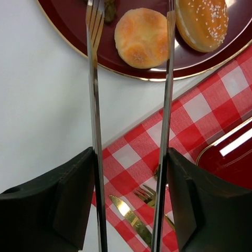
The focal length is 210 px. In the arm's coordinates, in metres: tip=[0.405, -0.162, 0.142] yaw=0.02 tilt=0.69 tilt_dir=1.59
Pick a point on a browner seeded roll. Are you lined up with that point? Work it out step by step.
Browner seeded roll: at (202, 22)
Going straight down, the gripper lands at: (134, 122)
Gap right in the picture ≈ 0.072 m
Gap up in the picture ≈ 0.114 m
Picture right, in the arm's axes = (cos(yaw), sin(yaw)) = (cos(0.02), sin(0.02)) = (1.000, 0.020)
Picture up, in the arm's axes = (-sin(yaw), cos(yaw)) = (-0.020, 1.000)
Move = gap right · picture right + gap up · picture up = 0.072 · (1.000, 0.020) + 0.114 · (-0.020, 1.000) = (0.070, 0.115) m
Target = tip + move = (0.405, -0.162) + (0.070, 0.115) = (0.475, -0.047) m
Length of the move = √(0.070² + 0.115²) = 0.135 m
Lined up (within 0.02 m)? 0.135 ≥ 0.02, so no
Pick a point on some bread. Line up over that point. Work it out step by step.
Bread: at (141, 37)
Going straight down, the gripper lands at: (134, 122)
Gap right in the picture ≈ 0.010 m
Gap up in the picture ≈ 0.099 m
Picture right, in the arm's axes = (cos(yaw), sin(yaw)) = (cos(0.02), sin(0.02)) = (1.000, 0.020)
Picture up, in the arm's axes = (-sin(yaw), cos(yaw)) = (-0.020, 1.000)
Move = gap right · picture right + gap up · picture up = 0.010 · (1.000, 0.020) + 0.099 · (-0.020, 1.000) = (0.008, 0.099) m
Target = tip + move = (0.405, -0.162) + (0.008, 0.099) = (0.413, -0.063) m
Length of the move = √(0.008² + 0.099²) = 0.099 m
Lined up already (within 0.02 m)? 0.099 ≥ 0.02, so no
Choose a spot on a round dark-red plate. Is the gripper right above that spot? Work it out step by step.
Round dark-red plate: at (69, 31)
Going straight down, the gripper lands at: (134, 122)
Gap right in the picture ≈ -0.076 m
Gap up in the picture ≈ 0.114 m
Picture right, in the arm's axes = (cos(yaw), sin(yaw)) = (cos(0.02), sin(0.02)) = (1.000, 0.020)
Picture up, in the arm's axes = (-sin(yaw), cos(yaw)) = (-0.020, 1.000)
Move = gap right · picture right + gap up · picture up = -0.076 · (1.000, 0.020) + 0.114 · (-0.020, 1.000) = (-0.078, 0.112) m
Target = tip + move = (0.405, -0.162) + (-0.078, 0.112) = (0.327, -0.050) m
Length of the move = √((-0.078)² + 0.112²) = 0.136 m
Lined up (within 0.02 m)? 0.136 ≥ 0.02, so no
